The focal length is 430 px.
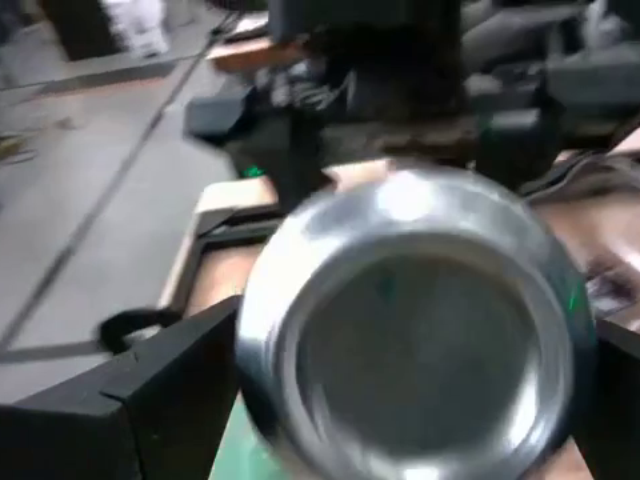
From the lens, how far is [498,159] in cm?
16.2

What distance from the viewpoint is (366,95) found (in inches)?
6.77

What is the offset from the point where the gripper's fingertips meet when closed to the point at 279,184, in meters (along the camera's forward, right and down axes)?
(0.079, -0.036, -0.044)

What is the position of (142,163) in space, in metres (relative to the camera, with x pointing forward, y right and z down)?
(2.986, -1.179, -0.512)

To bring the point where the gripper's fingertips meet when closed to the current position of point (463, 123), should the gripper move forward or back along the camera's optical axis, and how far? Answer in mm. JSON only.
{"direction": "forward", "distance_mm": 64}

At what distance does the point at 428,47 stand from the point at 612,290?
1.405ft

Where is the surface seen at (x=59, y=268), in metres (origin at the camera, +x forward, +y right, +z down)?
(2.238, -1.284, 0.142)

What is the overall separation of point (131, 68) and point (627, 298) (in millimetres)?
5071

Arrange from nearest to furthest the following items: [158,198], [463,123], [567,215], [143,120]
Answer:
[463,123] → [567,215] → [158,198] → [143,120]

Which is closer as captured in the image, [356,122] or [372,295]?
[372,295]

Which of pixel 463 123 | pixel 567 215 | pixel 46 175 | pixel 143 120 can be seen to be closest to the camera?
pixel 463 123

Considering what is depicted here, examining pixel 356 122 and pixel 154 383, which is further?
pixel 356 122

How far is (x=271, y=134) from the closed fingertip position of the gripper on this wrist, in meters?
0.10

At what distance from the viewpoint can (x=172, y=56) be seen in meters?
4.65

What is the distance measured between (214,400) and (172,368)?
0.02m

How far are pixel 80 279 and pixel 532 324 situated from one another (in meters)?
2.37

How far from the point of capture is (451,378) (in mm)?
72

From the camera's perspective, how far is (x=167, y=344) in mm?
78

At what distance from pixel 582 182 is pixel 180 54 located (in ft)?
15.95

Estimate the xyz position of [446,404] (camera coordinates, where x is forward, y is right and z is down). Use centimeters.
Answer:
(7.2, 2.2, 2.8)

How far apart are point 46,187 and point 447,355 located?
3.42m

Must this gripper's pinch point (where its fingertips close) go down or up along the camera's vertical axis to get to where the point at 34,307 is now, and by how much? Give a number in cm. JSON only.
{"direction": "down", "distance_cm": 28.4}

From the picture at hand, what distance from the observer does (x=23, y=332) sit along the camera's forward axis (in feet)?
6.30

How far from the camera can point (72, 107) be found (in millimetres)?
4044

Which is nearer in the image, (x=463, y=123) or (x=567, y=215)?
(x=463, y=123)

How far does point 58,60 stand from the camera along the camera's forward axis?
503.6 cm

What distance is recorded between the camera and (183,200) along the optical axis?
8.247ft
